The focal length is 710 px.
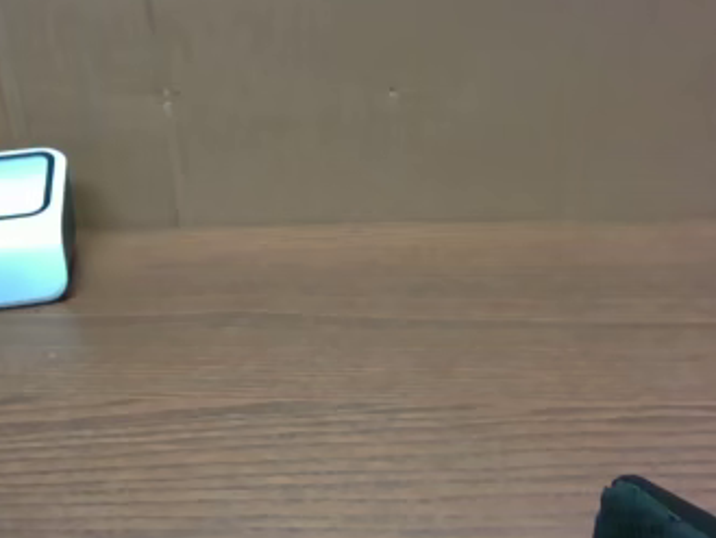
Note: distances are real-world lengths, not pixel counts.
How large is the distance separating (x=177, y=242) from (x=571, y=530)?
39.7 centimetres

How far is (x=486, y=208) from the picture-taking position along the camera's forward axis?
62.8cm

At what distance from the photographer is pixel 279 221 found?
0.635 m

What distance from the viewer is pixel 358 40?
563 mm

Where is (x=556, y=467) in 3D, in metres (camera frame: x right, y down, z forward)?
(0.096, 0.097, 0.366)

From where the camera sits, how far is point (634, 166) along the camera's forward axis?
0.610 metres

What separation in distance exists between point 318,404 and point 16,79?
1.321 feet

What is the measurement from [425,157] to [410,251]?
84 millimetres

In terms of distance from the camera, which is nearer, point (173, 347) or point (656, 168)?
point (173, 347)

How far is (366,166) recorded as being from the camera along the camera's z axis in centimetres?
61.2

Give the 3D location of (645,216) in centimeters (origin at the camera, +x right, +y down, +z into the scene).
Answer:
(23.8, -4.5, 63.0)

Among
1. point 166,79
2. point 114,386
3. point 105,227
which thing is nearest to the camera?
point 114,386

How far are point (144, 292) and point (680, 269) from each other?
0.397m

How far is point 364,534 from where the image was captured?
12.78 inches

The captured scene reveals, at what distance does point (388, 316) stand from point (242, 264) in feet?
0.461

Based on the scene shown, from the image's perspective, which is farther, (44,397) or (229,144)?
(229,144)

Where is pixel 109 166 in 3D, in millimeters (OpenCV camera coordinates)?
(-225, -93, 614)

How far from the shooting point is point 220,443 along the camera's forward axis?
0.378m

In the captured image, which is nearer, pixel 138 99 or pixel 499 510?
pixel 499 510

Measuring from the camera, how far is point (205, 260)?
1.879ft

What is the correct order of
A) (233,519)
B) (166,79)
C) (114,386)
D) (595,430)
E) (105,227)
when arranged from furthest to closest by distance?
(105,227), (166,79), (114,386), (595,430), (233,519)

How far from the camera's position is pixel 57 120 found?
1.946ft

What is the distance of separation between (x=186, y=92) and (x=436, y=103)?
20.9 cm
